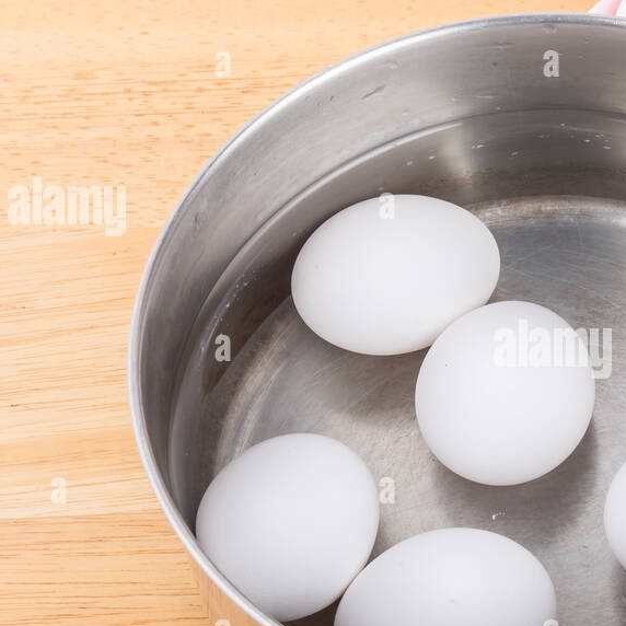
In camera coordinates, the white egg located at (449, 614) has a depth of 544 mm.
